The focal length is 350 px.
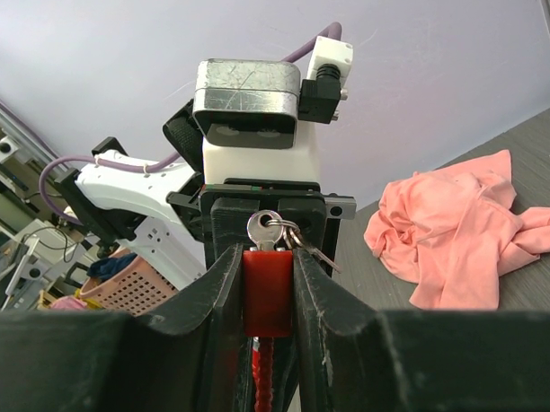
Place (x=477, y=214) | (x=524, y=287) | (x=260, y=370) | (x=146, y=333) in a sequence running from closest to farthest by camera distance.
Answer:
(x=146, y=333) < (x=260, y=370) < (x=524, y=287) < (x=477, y=214)

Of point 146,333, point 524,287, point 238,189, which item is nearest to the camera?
point 146,333

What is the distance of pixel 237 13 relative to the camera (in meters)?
0.672

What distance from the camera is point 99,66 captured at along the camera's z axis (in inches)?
28.52

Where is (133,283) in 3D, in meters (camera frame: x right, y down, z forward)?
(-0.401, 0.219, 0.990)

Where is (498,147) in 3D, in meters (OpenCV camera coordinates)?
(0.438, -0.115, 0.691)

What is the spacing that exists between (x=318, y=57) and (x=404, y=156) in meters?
0.709

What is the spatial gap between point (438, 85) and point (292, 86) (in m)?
0.707

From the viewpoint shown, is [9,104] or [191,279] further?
[9,104]

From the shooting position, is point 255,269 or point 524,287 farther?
point 524,287

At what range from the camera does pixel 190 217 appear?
30.8 cm

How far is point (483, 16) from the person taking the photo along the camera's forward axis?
664mm

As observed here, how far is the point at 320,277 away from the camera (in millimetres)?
105

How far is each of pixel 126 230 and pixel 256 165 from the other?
1.212 feet

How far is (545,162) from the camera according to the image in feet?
1.946

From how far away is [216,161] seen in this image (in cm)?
17.8

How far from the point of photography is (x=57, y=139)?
2.657ft

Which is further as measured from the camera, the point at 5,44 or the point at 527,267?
the point at 5,44

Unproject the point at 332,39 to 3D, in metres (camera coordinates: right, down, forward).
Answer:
(0.026, -0.077, 0.163)

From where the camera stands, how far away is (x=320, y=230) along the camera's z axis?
0.534 ft

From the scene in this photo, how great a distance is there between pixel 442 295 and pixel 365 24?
0.511 meters

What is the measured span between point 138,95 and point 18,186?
363mm
